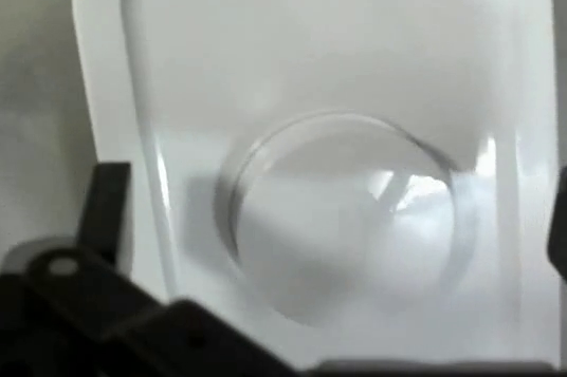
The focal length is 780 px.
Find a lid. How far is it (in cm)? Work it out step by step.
Pixel: (313, 1)
Edges: (92, 121), (554, 103)
Apparent size = sqrt((554 - 92)^2 + (121 - 103)^2) = 462 px
Physical size ≈ 11.0 cm
Distance = focal length * physical size / apparent size = 780 * 11.0 / 462 = 18.6 cm
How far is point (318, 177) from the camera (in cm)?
18.8
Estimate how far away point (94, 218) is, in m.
0.129
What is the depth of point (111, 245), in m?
0.123
